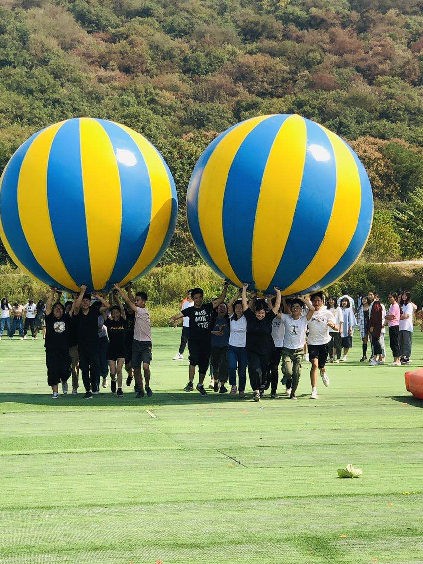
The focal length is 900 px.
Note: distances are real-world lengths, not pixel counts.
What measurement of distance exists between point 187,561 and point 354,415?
5.82 metres

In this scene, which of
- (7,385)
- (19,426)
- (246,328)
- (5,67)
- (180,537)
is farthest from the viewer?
(5,67)

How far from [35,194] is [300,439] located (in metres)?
4.22

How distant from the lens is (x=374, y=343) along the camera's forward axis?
58.7 feet

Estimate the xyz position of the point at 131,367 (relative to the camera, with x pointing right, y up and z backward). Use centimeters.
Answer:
(-113, -120, -1262)

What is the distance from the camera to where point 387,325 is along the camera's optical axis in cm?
1787

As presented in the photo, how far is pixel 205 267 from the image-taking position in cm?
4109

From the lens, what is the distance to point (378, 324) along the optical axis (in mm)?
18012

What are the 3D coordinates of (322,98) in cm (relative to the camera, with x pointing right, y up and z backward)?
(887, 1471, -7155)

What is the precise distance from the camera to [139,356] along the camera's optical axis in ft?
40.5

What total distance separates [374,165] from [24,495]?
164 feet

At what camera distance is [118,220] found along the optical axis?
10.5m

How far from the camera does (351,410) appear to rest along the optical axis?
1109 centimetres

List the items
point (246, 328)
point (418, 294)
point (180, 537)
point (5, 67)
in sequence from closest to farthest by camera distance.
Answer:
point (180, 537) < point (246, 328) < point (418, 294) < point (5, 67)

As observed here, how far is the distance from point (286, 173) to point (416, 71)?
7297 centimetres

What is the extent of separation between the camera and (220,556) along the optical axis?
16.9ft

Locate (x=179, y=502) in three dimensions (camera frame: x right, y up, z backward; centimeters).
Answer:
(-23, -157, -644)

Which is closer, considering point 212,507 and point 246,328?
point 212,507

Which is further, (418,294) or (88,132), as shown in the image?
(418,294)

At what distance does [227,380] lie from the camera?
13267mm

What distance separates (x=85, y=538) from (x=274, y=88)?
2934 inches

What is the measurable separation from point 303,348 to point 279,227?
257cm

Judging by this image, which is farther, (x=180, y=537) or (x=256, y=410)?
(x=256, y=410)
